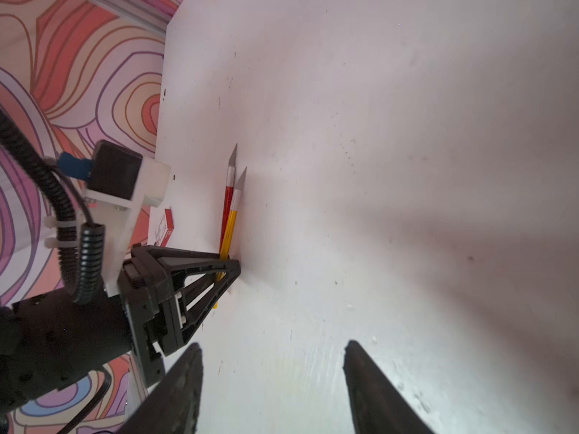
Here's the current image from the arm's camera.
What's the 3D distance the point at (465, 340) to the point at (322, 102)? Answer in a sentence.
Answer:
In the real scene, the point at (465, 340) and the point at (322, 102) are separated by 152mm, point to point.
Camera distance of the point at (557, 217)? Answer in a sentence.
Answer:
From the viewpoint of this photo, the point at (557, 217) is 93mm away.
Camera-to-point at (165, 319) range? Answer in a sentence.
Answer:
The point at (165, 319) lies at roughly 174mm from the camera.
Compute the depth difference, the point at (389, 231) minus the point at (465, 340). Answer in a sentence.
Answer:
Relative to the point at (465, 340), the point at (389, 231) is further back by 26mm.
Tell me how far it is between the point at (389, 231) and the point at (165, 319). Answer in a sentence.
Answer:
In the real scene, the point at (389, 231) and the point at (165, 319) are separated by 163mm, point to point.
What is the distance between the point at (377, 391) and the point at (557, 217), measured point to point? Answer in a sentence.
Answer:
The real-world distance between the point at (377, 391) and the point at (557, 217) is approximately 87mm.
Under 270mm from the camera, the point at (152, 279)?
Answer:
yes
